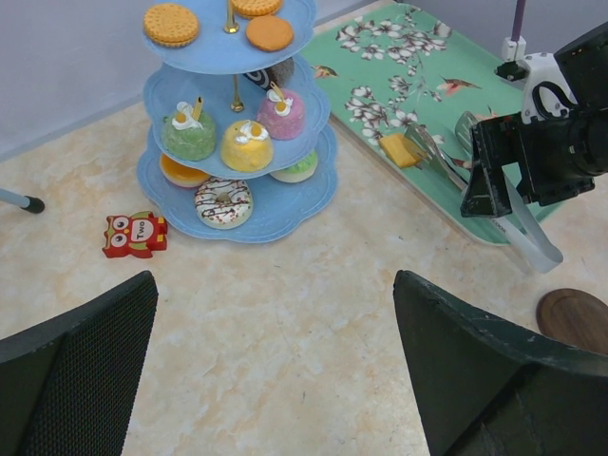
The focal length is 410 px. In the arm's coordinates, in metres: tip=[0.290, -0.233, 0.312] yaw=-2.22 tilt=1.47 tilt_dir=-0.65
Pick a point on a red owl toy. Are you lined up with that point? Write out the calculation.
Red owl toy: at (135, 235)
Spot straight below the gripper: (269, 422)
Error right in the picture ≈ -0.158 m
Error up in the picture ≈ 0.193 m
Picture right, in the arm's axes = (cos(yaw), sin(yaw)) = (cos(-2.22), sin(-2.22)) = (-0.605, -0.797)
Picture up, in the arm's axes = (-sin(yaw), cos(yaw)) = (0.797, -0.605)
Move = error right × picture right + error up × picture up = -0.158 × (-0.605, -0.797) + 0.193 × (0.797, -0.605) = (0.249, 0.009) m
New position = tip + move = (0.290, -0.233) + (0.249, 0.009) = (0.539, -0.224) m
Length of the move = √(0.249² + 0.009²) = 0.249 m
Lined up (within 0.02 m)? 0.249 ≥ 0.02, so no
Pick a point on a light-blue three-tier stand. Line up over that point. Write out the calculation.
Light-blue three-tier stand: at (205, 99)
Spot straight below the gripper: (269, 422)
Error right in the picture ≈ -0.076 m
Error up in the picture ≈ 0.307 m
Picture right, in the arm's axes = (cos(yaw), sin(yaw)) = (cos(-2.22), sin(-2.22)) = (-0.605, -0.797)
Picture up, in the arm's axes = (-sin(yaw), cos(yaw)) = (0.797, -0.605)
Move = error right × picture right + error up × picture up = -0.076 × (-0.605, -0.797) + 0.307 × (0.797, -0.605) = (0.291, -0.125) m
New position = tip + move = (0.290, -0.233) + (0.291, -0.125) = (0.581, -0.358) m
Length of the move = √(0.291² + (-0.125)²) = 0.317 m
Lined up before moving (within 0.02 m)? 0.317 ≥ 0.02, so no
